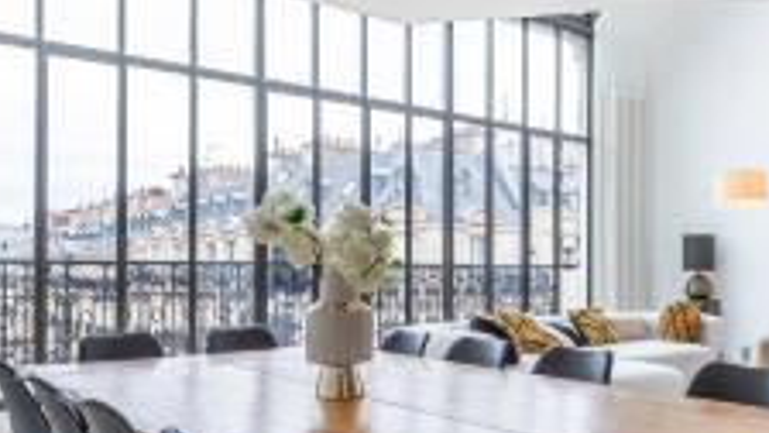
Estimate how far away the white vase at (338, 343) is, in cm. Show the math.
Endpoints: (336, 270), (330, 402)
Real span: about 39.6 cm
Span in pixels = sqrt((336 - 330)^2 + (402 - 270)^2) = 132 px
Focal length: about 820 px
Distance = focal length * real span / span in pixels = 820 * 39.6 / 132 = 246.0 cm
